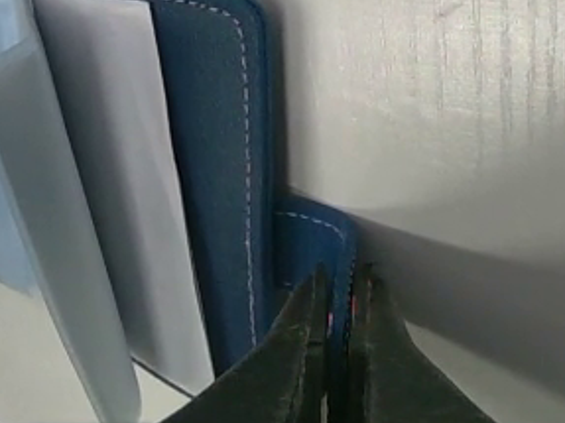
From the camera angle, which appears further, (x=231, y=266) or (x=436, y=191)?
(x=231, y=266)

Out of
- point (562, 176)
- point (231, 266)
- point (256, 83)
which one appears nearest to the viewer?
point (562, 176)

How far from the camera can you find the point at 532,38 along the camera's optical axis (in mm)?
108

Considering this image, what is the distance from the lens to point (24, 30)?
0.17 metres

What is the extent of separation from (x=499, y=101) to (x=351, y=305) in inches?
1.61

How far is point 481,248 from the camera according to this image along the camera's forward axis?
0.428ft

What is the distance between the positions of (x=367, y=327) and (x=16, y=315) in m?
0.19

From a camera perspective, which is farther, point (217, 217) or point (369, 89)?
point (217, 217)

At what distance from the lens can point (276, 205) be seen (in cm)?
15.4

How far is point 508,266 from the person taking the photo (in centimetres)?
12.8

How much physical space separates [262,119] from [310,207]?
2.1 cm

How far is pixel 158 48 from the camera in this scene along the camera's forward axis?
0.484 feet

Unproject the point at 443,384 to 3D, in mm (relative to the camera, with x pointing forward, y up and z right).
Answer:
(92, -21, 19)

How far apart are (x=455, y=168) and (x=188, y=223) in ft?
0.20

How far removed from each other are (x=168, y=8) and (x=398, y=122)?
48mm

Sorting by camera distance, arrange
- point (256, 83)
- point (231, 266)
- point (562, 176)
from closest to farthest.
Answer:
point (562, 176), point (256, 83), point (231, 266)

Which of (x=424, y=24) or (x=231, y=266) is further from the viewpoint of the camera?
(x=231, y=266)

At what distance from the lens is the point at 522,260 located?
12.6 centimetres

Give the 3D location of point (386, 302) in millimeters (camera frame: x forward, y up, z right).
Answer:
(127, -15, 17)

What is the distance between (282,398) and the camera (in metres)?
0.09

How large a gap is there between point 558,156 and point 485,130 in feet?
0.04

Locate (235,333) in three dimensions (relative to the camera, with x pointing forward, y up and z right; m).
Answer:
(0.171, -0.026, -0.010)

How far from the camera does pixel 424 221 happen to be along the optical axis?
0.14 meters
